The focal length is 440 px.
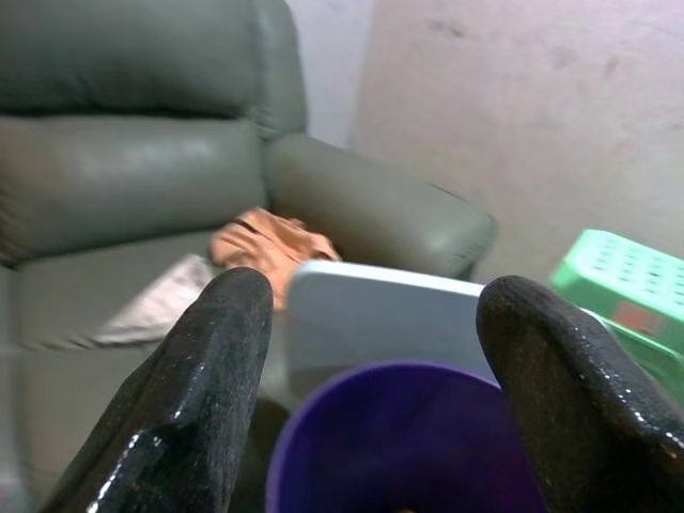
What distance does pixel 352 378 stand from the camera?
16.05 inches

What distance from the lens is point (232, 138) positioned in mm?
956

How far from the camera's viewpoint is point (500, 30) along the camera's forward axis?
1073mm

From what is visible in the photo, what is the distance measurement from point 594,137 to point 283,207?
2.314 ft

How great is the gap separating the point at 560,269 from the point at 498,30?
2.236 ft

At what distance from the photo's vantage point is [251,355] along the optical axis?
8.2 centimetres

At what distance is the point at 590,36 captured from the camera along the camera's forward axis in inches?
36.27

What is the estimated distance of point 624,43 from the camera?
877mm

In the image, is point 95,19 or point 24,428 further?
point 95,19

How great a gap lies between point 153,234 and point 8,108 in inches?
13.32

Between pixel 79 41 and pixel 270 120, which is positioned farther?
pixel 270 120

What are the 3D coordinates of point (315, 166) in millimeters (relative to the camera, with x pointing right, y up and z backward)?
(-66, 201, -966)

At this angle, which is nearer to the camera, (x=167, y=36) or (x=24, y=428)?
(x=24, y=428)

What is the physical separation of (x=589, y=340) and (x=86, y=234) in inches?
36.34

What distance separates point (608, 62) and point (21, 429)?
116.6 cm

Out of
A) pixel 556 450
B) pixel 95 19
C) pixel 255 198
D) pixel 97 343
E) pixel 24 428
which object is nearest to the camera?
pixel 556 450

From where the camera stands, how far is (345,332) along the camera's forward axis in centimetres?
49.9

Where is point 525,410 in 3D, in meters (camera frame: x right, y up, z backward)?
(0.033, -0.028, -0.079)

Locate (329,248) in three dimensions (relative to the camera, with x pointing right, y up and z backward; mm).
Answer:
(-31, 15, -847)

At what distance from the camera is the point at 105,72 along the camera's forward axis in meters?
0.811

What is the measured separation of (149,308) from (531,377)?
0.698m

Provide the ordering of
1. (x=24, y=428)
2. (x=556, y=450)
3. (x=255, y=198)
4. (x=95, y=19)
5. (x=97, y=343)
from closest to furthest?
(x=556, y=450)
(x=24, y=428)
(x=97, y=343)
(x=95, y=19)
(x=255, y=198)

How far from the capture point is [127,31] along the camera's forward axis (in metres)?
0.802
